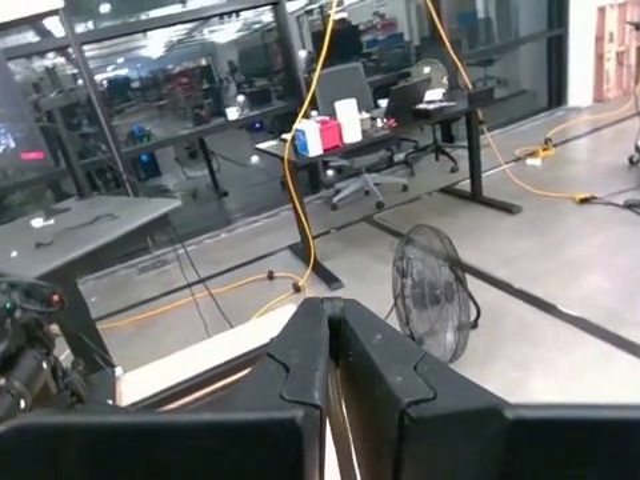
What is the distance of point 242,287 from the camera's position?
279.0 cm

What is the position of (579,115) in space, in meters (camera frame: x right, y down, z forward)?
(2.735, -1.319, 4.686)

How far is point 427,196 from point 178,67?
2.32 meters

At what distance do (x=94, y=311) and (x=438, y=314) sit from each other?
7.628 feet

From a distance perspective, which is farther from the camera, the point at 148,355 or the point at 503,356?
the point at 148,355

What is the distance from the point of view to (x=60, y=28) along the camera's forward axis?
3.05 m

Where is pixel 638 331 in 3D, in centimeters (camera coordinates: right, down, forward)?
(127.8, 36.9, 179.6)

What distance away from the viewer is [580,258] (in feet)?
7.74

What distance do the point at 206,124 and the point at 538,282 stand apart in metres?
2.83

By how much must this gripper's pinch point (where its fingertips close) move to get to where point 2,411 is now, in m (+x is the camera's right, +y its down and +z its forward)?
(-0.313, 0.148, 0.288)

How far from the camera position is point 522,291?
2.19 m

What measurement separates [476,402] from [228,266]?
3.12m

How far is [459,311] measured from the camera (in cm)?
182.6

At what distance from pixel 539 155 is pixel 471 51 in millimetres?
1406

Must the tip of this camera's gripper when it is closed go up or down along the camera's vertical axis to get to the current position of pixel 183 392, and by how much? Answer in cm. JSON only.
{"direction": "down", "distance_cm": 22.2}

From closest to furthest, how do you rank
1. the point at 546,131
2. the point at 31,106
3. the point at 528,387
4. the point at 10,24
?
1. the point at 31,106
2. the point at 528,387
3. the point at 10,24
4. the point at 546,131

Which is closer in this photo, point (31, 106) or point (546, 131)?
point (31, 106)

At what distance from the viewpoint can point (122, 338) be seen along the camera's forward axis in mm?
2481

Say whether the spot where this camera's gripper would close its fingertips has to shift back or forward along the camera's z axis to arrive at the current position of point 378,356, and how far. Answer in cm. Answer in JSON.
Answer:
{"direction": "back", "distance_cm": 3.6}

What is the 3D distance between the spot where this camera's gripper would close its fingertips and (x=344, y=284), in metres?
2.46

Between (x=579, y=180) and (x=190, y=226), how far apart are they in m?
3.07

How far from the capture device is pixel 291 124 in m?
3.88

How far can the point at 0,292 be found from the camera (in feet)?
1.43

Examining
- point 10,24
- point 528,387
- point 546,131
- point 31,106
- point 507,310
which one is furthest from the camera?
point 546,131

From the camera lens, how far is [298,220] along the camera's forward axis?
261.3 centimetres

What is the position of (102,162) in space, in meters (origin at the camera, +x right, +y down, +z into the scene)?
(-1.745, -0.624, 3.346)

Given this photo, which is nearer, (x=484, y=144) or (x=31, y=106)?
(x=31, y=106)
